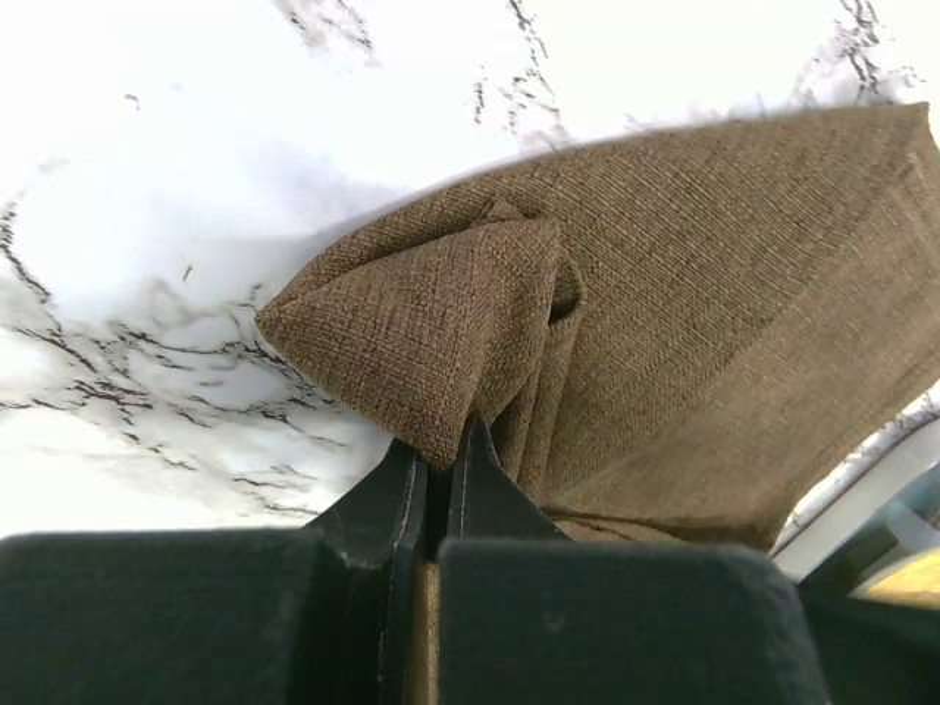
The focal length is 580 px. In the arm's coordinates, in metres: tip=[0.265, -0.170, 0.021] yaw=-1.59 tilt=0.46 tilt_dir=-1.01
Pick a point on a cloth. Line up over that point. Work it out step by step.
Cloth: at (680, 316)
Where the gripper would land: (436, 409)
Error right in the image ≈ 0.068 m
Error up in the image ≈ 0.019 m
Image right, in the arm's axes = (cos(yaw), sin(yaw)) = (cos(-1.59), sin(-1.59)) = (-0.019, -1.000)
Image up, in the arm's axes = (-sin(yaw), cos(yaw)) = (1.000, -0.019)
Move = error right × image right + error up × image up = 0.068 × (-0.019, -1.000) + 0.019 × (1.000, -0.019) = (0.018, -0.068) m
New position = tip + move = (0.265, -0.170) + (0.018, -0.068) = (0.283, -0.238) m
Distance to move = √(0.018² + (-0.068)²) = 0.070 m
Lined up before moving (within 0.02 m)? 0.070 ≥ 0.02, so no
